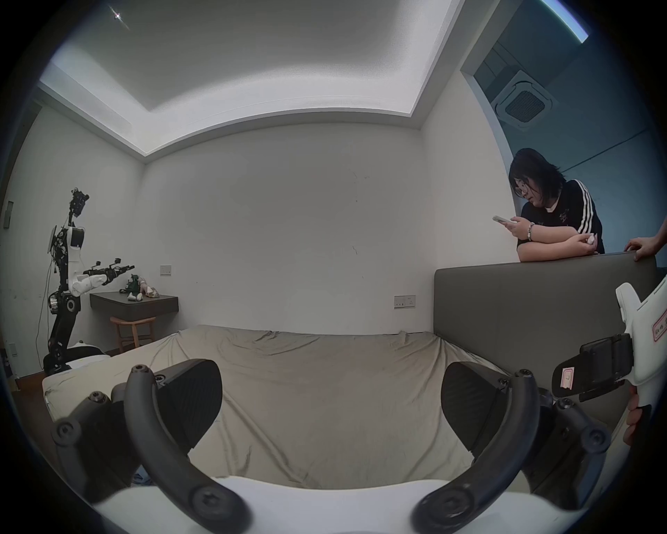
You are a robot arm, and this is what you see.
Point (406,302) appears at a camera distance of 1.48 meters.
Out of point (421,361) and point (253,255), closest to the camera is point (421,361).
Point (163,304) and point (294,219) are 1.38 meters apart.
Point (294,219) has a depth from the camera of 1.50 meters.
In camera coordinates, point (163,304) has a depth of 1.28 meters.
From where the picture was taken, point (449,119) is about 1.02 meters away.
